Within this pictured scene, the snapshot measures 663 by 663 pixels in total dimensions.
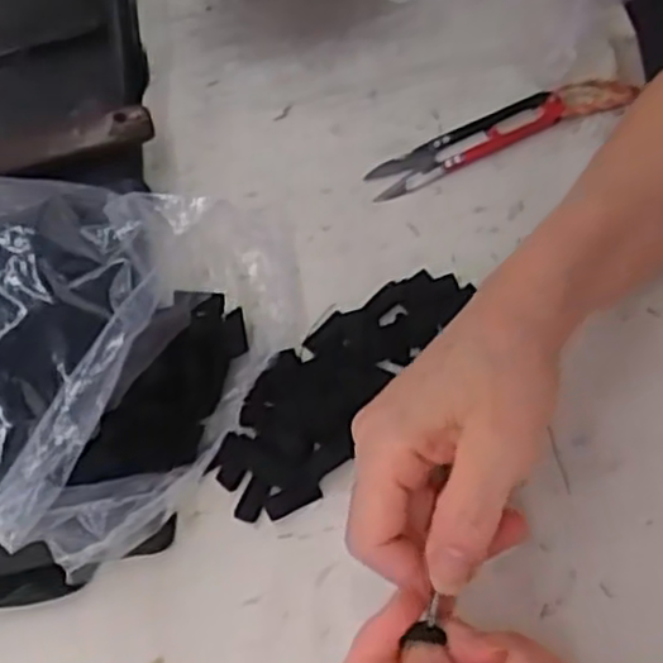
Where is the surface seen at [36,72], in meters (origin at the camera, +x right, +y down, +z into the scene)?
(-0.166, -0.146, 0.483)

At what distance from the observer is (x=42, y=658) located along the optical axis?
350mm

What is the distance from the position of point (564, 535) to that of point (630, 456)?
0.044 meters

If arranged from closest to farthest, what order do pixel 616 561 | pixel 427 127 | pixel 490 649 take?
pixel 490 649 → pixel 616 561 → pixel 427 127

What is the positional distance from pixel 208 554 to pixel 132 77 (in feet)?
0.892

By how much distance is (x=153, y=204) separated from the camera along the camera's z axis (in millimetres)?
383

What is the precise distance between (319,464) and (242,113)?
20.7cm

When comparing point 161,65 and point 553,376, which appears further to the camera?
point 161,65

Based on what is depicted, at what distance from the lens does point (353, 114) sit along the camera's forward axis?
45.7 centimetres

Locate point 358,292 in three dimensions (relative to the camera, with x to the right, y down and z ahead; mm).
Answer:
(13, -18, 406)

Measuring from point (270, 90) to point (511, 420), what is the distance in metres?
0.273

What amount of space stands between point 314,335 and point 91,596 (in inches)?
5.68

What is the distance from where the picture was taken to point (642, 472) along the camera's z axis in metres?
0.353

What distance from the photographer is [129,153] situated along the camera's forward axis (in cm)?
43.5

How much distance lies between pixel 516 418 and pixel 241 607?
14.9cm

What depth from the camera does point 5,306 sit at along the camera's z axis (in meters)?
0.322

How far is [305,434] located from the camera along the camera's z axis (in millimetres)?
372

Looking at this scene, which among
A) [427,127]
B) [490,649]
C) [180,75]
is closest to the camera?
[490,649]

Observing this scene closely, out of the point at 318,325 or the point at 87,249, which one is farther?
the point at 318,325

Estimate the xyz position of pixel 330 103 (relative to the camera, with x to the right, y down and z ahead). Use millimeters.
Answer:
(0, -125, 464)

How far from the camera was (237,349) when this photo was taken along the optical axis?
0.390m

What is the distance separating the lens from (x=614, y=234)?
32.9 centimetres

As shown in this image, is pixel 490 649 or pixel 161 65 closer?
pixel 490 649
